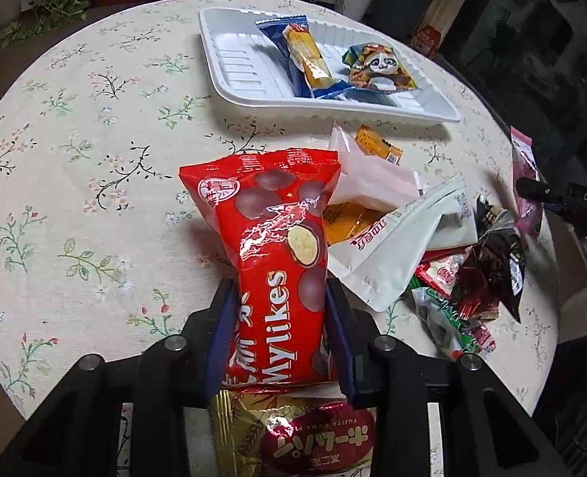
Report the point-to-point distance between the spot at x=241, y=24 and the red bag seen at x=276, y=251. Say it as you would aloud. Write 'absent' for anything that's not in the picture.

thirty-six centimetres

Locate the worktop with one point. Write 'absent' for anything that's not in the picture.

x=97, y=146

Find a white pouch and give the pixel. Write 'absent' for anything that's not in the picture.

x=398, y=251

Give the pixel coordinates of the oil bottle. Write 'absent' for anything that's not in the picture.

absent

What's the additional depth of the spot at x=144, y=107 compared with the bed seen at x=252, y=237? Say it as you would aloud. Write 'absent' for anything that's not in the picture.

absent

